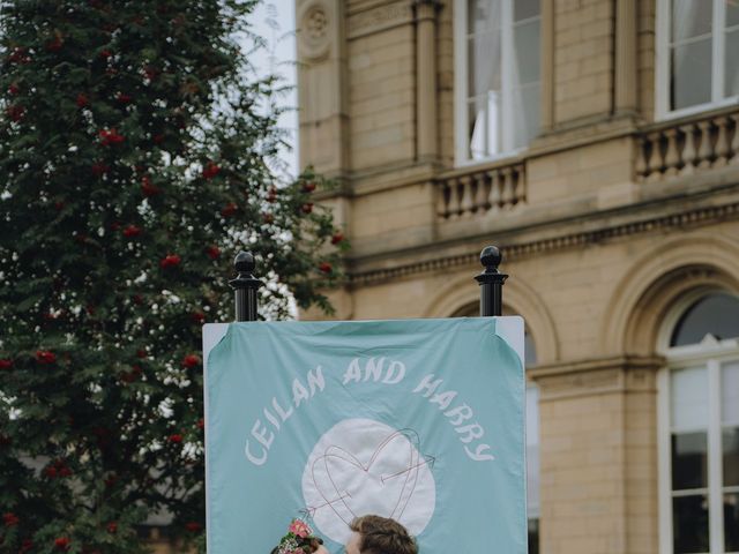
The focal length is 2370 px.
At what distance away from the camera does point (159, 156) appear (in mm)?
20093

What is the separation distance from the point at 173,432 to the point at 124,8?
3.84 metres

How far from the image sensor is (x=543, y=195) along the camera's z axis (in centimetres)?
2538

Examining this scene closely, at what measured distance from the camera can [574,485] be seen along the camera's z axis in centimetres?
2425

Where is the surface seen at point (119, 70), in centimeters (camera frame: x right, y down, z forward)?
(-215, -178, 2040)

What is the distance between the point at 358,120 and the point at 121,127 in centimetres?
877

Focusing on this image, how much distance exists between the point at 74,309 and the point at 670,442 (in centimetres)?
691

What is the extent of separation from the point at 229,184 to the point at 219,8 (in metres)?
1.78

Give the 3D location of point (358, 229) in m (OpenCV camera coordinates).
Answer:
(-0.13, -0.57, 27.94)

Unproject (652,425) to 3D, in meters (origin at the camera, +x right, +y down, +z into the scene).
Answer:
(2.85, 1.49, 23.82)

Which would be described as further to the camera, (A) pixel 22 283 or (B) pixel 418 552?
(A) pixel 22 283

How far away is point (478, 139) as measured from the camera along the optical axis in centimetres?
2714

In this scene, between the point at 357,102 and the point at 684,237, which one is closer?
the point at 684,237

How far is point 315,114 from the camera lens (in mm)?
28727

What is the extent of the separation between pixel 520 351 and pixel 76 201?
9.26 meters

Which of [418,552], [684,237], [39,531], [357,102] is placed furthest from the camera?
[357,102]

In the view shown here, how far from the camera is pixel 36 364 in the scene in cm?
1911

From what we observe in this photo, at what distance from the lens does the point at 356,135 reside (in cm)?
2832

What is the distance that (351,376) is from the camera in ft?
37.7

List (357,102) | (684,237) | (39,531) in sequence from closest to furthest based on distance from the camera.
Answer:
(39,531) < (684,237) < (357,102)

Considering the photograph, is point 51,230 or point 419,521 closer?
point 419,521

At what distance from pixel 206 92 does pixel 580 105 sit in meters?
5.61

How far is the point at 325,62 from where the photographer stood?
28.7 meters
